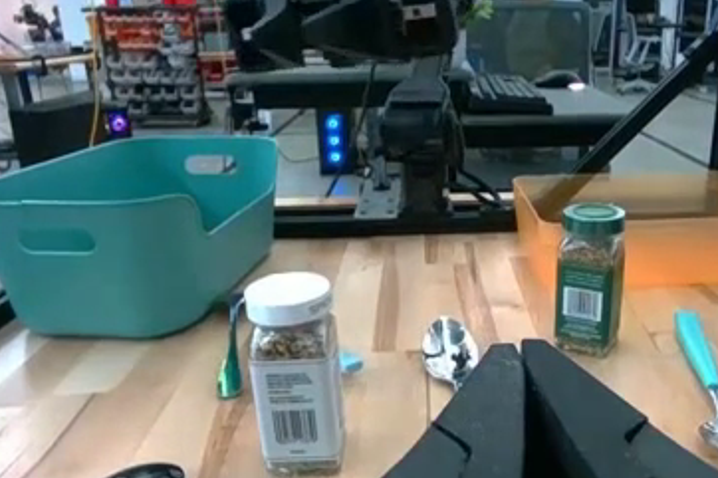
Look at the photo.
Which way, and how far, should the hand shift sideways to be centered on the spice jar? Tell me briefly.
Around 0.096 m to the left.
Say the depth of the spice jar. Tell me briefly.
About 0.336 m.
